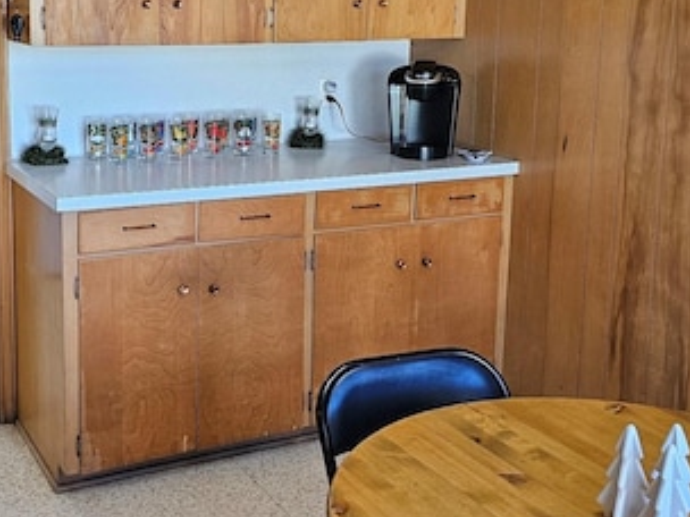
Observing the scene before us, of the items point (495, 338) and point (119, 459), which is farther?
point (495, 338)

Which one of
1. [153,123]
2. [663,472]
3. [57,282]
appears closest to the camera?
[663,472]

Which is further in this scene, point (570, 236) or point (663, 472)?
point (570, 236)

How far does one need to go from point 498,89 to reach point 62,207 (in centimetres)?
158

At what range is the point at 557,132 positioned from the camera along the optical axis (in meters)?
3.16

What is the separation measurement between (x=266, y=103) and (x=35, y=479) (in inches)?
59.9

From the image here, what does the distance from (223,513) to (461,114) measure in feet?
5.41

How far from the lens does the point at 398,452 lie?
1.70m

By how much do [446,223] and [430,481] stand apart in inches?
68.4

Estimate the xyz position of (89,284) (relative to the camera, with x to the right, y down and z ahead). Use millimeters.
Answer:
(-723, 78, 2676)

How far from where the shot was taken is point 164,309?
2.82 meters

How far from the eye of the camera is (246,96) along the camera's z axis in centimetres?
343

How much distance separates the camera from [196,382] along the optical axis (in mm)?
2949

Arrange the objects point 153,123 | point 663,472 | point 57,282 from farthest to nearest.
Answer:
point 153,123, point 57,282, point 663,472

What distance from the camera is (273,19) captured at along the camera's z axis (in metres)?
3.07

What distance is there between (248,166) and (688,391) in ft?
4.67

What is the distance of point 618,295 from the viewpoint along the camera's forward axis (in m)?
3.04

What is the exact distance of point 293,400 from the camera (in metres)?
3.16

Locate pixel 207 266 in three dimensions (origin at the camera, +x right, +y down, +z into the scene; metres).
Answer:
(-0.41, 0.02, 2.86)

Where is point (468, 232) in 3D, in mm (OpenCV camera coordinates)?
(406, -93, 3331)

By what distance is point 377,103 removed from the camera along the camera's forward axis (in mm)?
3723

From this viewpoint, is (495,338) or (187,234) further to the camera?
(495,338)

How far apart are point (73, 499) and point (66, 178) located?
3.10 feet
